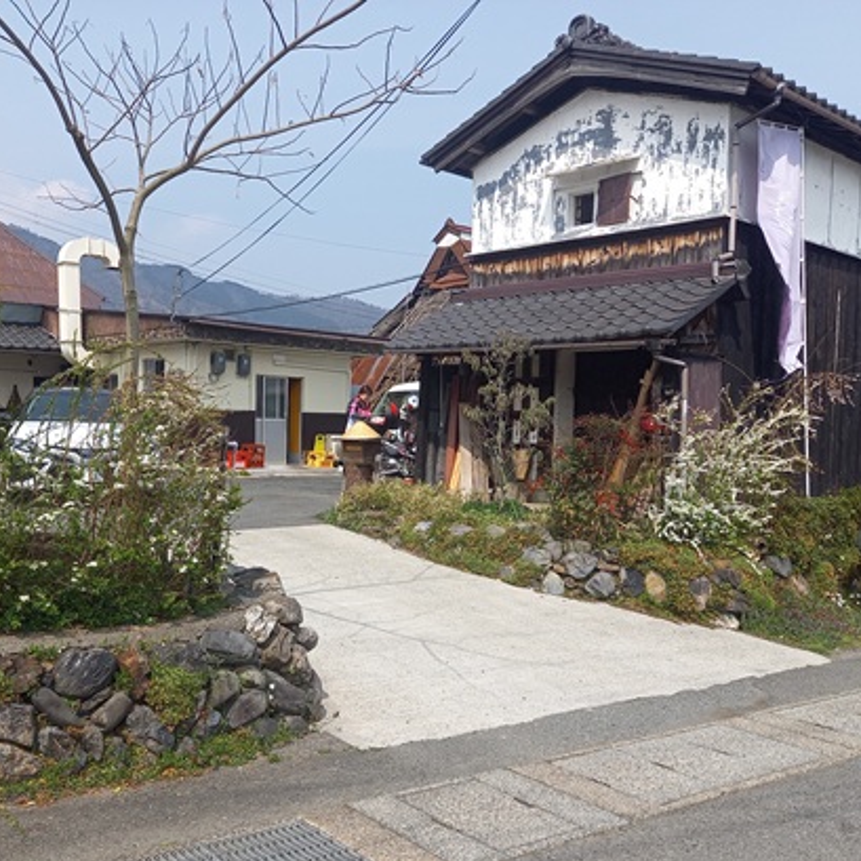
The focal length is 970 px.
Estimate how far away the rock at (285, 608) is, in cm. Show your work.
Opposite edges: (271, 596), (300, 624)
Physical span ≈ 22.0 cm
Span in the image = √((300 - 271)² + (624 - 596)²) = 40 px
Distance = focal length × physical span / span in the image = 970 × 22.0 / 40 = 533.5 cm
